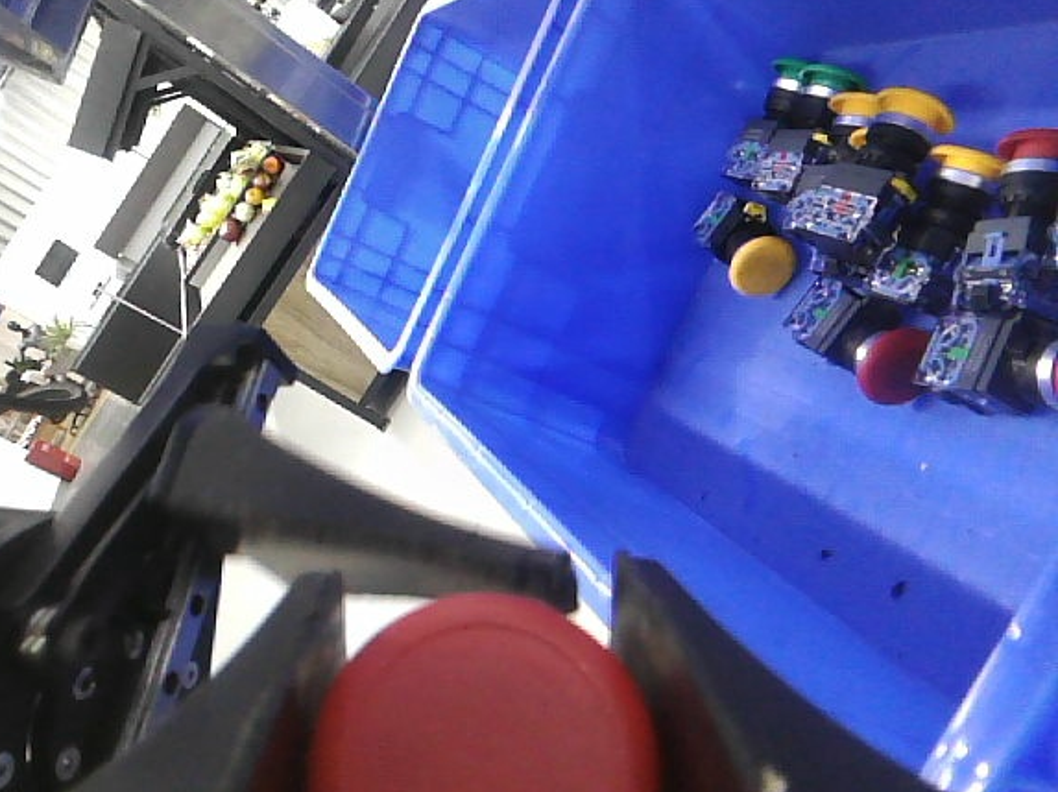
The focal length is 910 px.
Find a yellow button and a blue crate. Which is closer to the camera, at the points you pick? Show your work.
Yellow button: at (761, 263), depth ≈ 52.7 cm
Blue crate: at (652, 410), depth ≈ 60.3 cm
Comparison: 52.7 < 60.3
Closer: yellow button
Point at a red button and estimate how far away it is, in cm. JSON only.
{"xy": [486, 743], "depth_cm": 8.7}
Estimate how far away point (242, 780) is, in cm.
7.1
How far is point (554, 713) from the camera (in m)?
0.088
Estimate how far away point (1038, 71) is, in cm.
42.9
